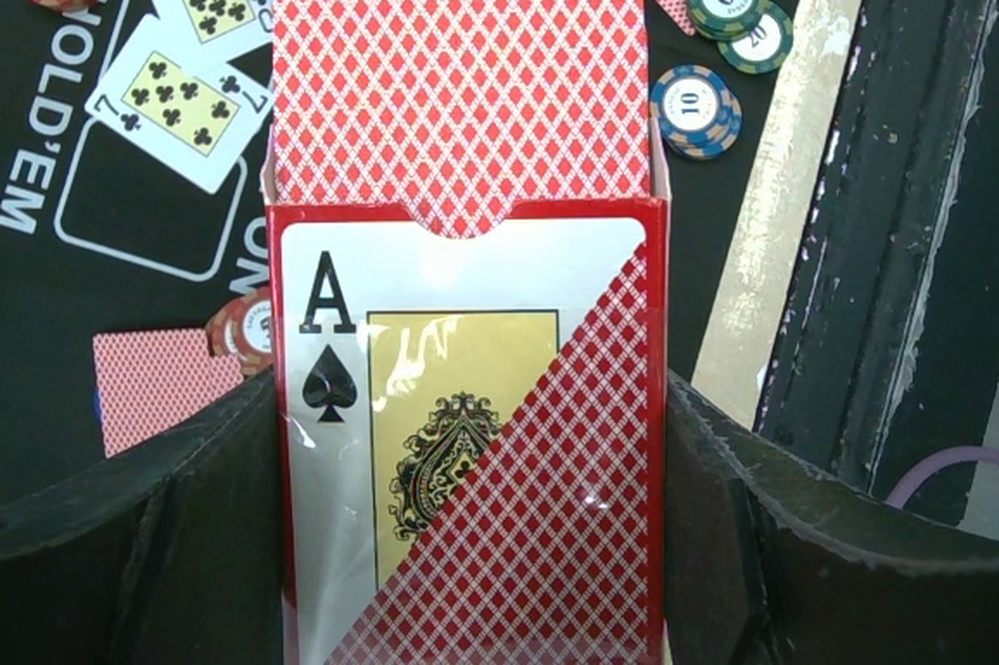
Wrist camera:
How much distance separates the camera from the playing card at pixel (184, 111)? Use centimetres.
about 39.6 cm
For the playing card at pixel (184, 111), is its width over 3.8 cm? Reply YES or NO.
YES
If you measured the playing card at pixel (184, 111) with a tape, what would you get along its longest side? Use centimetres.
about 8.6 cm
